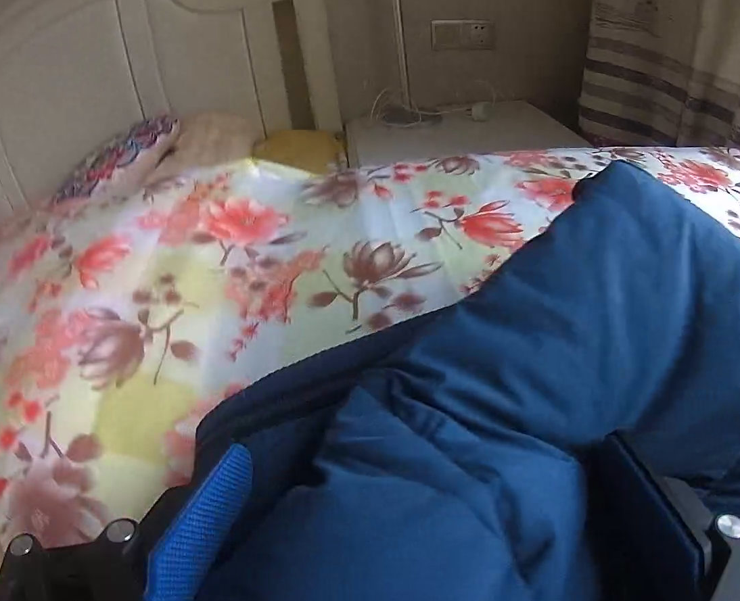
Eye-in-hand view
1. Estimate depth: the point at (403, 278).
288 millimeters or so.
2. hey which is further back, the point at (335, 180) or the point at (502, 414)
That would be the point at (335, 180).
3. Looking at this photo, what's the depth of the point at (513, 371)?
Roughly 114 millimeters from the viewpoint.
